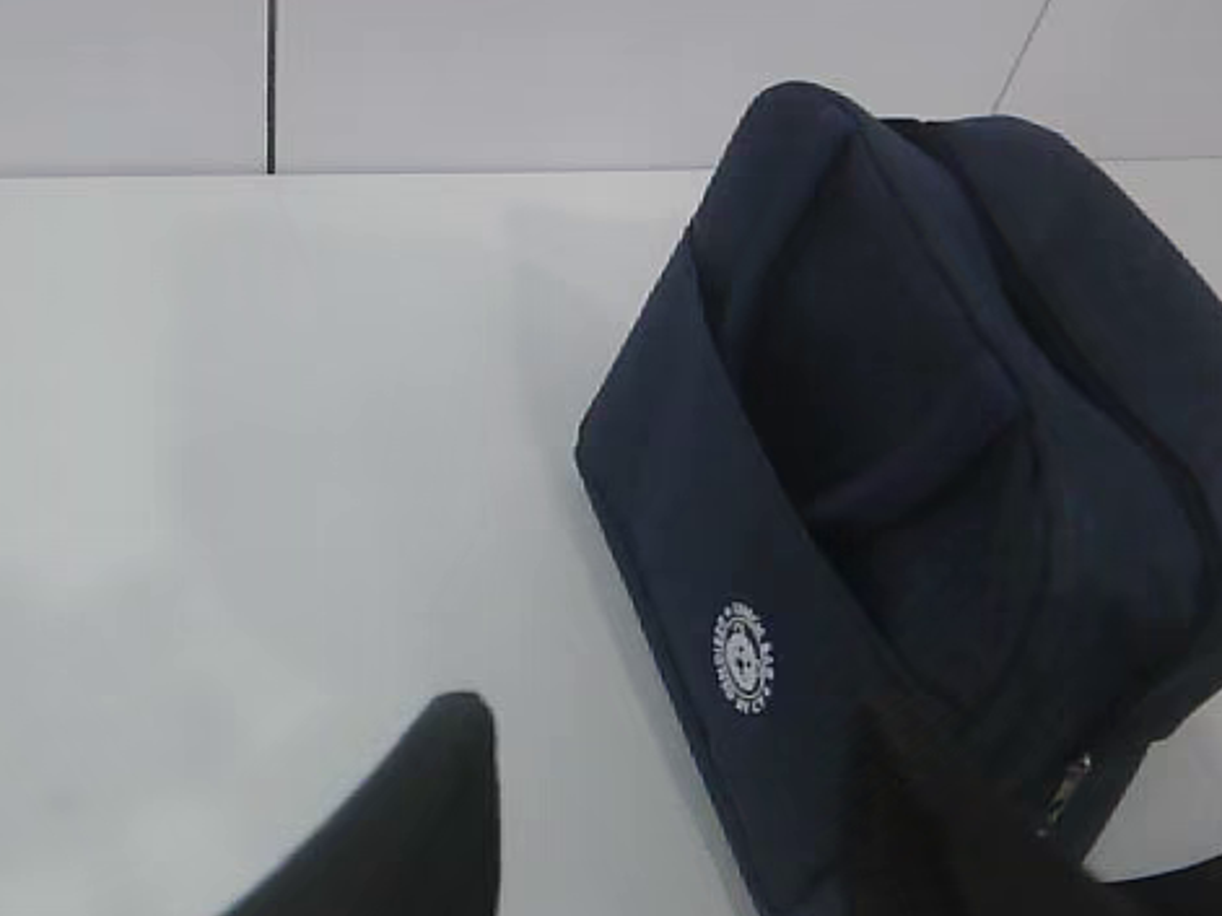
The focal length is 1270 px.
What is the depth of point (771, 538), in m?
0.371
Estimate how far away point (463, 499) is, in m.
0.486
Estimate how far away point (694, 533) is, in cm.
41.4
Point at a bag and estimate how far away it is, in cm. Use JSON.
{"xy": [935, 442], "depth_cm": 33.2}
